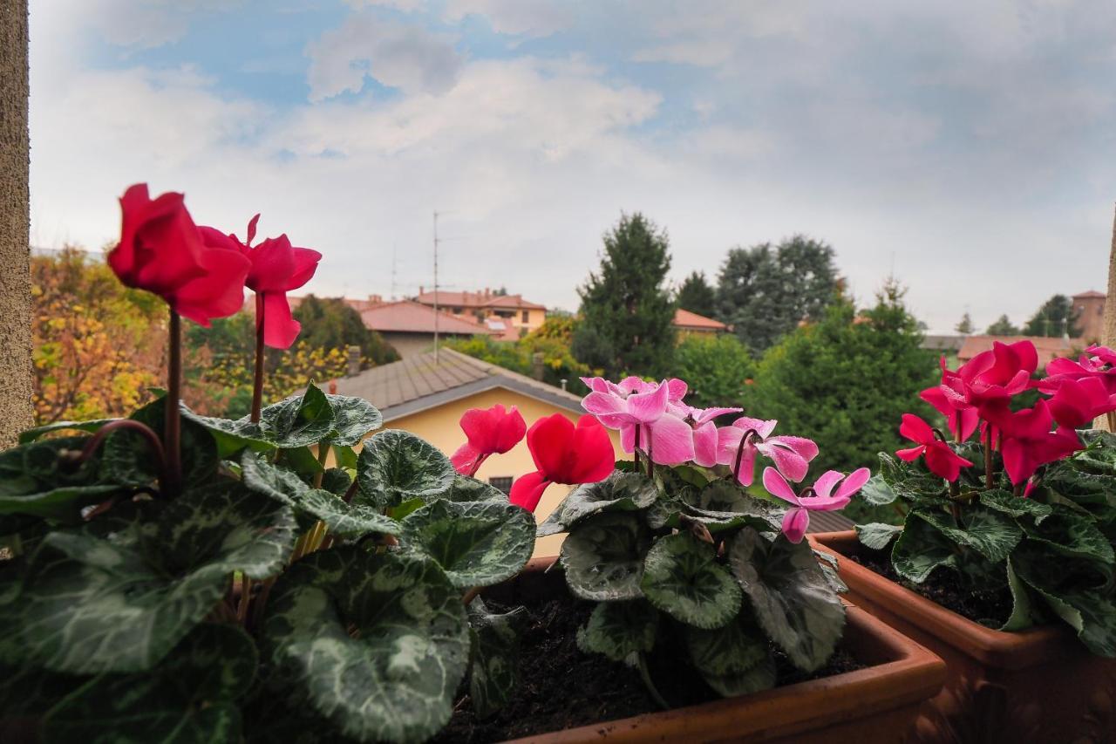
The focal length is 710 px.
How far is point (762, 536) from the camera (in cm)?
44.6
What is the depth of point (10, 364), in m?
0.459
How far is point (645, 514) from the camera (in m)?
0.445
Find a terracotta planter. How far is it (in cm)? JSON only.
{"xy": [787, 705], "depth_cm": 41.1}
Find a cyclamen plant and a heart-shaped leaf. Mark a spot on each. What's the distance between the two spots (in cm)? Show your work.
Cyclamen plant: pixel (701, 543), depth ≈ 42.9 cm
Heart-shaped leaf: pixel (377, 647), depth ≈ 37.1 cm
Offset across the image ≈ 18.5 cm
Depth offset = 42.9 − 37.1 = 5.8 cm
Straight-line distance = √(offset across the image² + depth offset²) = √(18.5² + 5.8²) = 19.4 cm
